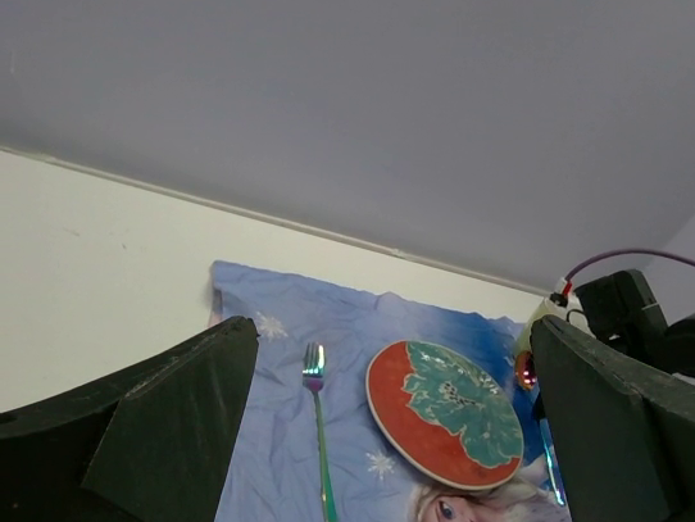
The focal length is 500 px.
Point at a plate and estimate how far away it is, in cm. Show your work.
Position in the image: (440, 409)
Endpoints: (378, 354), (512, 475)
Size in the image = √((512 − 378)² + (475 − 354)²) = 181 px
Actual size ≈ 21.2 cm
Depth = focal length × actual size ÷ size in the image = 500 × 21.2 ÷ 181 = 58.6 cm
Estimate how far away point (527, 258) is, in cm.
101.0
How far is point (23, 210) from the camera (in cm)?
57.1
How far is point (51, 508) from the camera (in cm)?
6.7
